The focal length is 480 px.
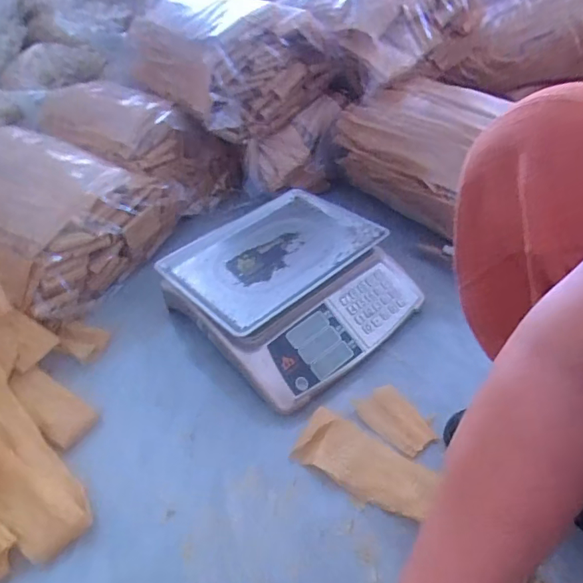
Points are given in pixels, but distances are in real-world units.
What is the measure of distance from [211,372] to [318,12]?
29.69 inches

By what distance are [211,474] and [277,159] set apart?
66.5 centimetres

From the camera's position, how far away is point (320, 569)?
549 mm

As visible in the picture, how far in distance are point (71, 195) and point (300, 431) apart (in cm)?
57.2

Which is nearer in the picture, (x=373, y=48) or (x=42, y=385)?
(x=42, y=385)

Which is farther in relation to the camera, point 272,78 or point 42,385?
point 272,78

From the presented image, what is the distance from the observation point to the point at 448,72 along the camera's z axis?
1027 mm

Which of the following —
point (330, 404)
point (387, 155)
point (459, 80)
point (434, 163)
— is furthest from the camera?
point (459, 80)

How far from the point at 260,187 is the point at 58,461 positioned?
67.3cm

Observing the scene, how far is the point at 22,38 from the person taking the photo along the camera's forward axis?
4.032ft

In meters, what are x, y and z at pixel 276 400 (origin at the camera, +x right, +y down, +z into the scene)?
(-0.022, 0.159, 0.702)

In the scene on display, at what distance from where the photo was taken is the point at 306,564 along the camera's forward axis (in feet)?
1.816

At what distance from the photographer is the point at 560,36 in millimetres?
981

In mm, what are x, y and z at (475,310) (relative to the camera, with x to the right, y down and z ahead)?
(169, 18, 437)

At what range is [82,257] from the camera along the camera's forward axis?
2.850ft

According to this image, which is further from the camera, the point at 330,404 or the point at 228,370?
the point at 228,370

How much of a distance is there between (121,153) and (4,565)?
2.377ft

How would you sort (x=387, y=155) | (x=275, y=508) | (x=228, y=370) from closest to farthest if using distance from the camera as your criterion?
(x=275, y=508), (x=228, y=370), (x=387, y=155)

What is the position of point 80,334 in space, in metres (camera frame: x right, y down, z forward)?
(-0.364, 0.073, 0.831)

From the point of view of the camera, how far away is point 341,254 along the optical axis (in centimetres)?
82.2

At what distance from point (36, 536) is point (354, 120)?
870 millimetres

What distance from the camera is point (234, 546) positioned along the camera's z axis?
0.577 meters

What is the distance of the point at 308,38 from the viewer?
967 mm
